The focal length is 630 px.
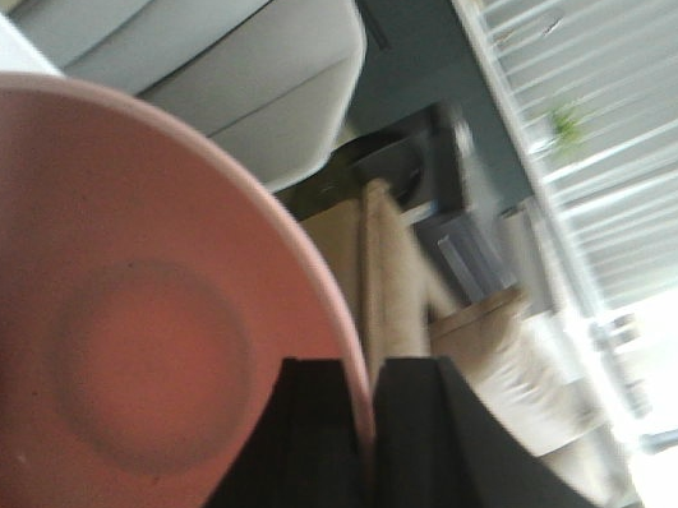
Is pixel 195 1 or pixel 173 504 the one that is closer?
pixel 173 504

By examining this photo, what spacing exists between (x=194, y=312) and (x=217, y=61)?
975 mm

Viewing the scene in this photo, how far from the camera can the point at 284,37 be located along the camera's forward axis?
105.3 cm

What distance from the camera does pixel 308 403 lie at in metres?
0.100

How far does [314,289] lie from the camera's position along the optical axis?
0.400ft

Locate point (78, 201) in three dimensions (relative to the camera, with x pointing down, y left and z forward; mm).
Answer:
(-13, 61, 151)

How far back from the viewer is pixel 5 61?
54.4 centimetres

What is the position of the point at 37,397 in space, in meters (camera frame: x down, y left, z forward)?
(0.038, 0.081, 0.174)

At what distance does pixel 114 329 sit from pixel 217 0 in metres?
0.936

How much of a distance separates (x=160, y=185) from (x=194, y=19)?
37.52 inches

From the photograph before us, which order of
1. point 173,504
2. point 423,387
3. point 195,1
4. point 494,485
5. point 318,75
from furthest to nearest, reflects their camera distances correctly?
point 318,75
point 195,1
point 173,504
point 423,387
point 494,485

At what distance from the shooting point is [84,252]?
0.162 m

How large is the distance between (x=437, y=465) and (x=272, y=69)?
1045 mm

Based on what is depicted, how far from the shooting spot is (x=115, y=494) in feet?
0.559

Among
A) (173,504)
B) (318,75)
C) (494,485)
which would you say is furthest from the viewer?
(318,75)

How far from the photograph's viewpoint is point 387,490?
84mm

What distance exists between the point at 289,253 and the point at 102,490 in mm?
90

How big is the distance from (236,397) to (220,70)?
98.3 cm

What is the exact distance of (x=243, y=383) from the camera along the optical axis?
0.163 meters

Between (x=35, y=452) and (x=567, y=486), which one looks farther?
(x=35, y=452)

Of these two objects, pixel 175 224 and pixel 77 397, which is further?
pixel 77 397

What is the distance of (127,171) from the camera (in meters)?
0.141

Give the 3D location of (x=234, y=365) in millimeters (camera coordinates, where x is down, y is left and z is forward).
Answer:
(29, 27, 164)
